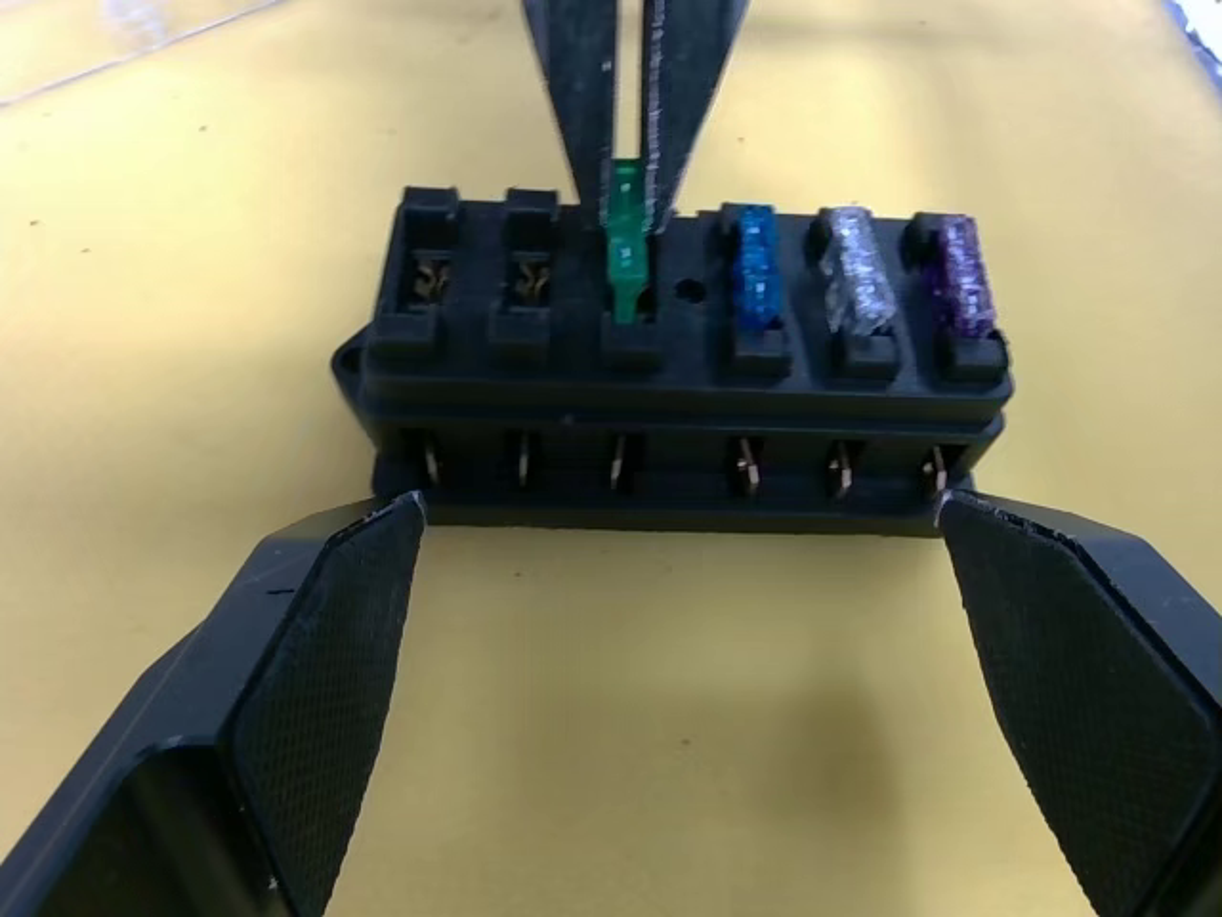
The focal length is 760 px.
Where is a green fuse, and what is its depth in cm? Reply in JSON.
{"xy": [625, 209], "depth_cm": 10.4}
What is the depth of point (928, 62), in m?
0.19
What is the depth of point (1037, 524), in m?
0.08
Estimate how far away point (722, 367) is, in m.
0.10
